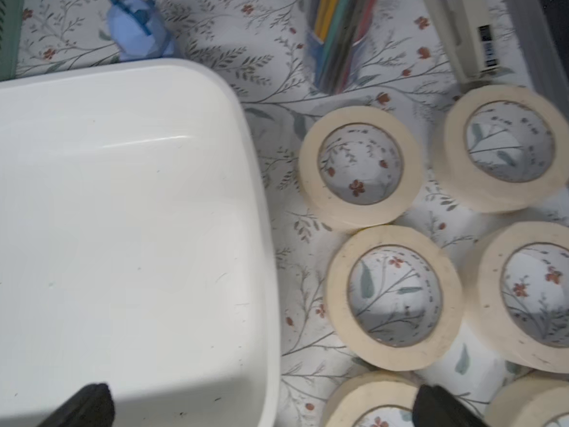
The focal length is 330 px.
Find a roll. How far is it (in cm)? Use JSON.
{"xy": [504, 147], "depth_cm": 34.6}
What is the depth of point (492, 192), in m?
0.30
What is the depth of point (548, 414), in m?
0.25
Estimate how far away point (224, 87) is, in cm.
28.2
